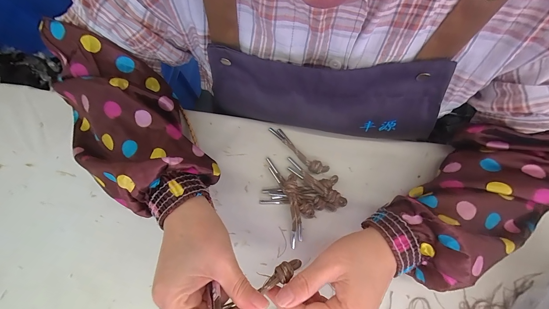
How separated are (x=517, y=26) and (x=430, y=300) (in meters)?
0.284

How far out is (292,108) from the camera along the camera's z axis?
0.296 metres

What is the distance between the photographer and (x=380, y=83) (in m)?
0.249

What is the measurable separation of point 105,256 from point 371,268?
0.979 feet

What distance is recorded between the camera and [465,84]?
0.242 metres

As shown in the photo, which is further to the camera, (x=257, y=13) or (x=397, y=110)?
(x=397, y=110)

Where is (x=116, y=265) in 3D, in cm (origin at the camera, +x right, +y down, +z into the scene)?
(-18.7, 13.2, 29.6)

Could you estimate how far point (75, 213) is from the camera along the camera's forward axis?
0.311 metres

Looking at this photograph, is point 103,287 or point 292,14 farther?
point 103,287

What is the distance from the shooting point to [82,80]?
0.246 meters

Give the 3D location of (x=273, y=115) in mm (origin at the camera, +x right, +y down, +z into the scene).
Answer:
(-1, -49, 313)

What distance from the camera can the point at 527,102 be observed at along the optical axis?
8.66 inches

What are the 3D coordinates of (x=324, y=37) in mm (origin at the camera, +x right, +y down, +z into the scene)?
(45, -105, 224)

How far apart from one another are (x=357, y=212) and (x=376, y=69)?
170 millimetres

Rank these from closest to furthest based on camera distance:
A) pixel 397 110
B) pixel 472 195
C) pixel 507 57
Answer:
pixel 507 57
pixel 472 195
pixel 397 110

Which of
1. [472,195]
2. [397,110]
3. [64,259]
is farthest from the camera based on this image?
[64,259]

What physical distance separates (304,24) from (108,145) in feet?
0.734

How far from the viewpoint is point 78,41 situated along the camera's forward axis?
244 millimetres

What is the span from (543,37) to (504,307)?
0.286 meters

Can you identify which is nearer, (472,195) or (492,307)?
(472,195)

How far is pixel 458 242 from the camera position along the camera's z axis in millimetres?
197

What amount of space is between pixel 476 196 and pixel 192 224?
0.844 feet

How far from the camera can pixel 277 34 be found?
230 mm
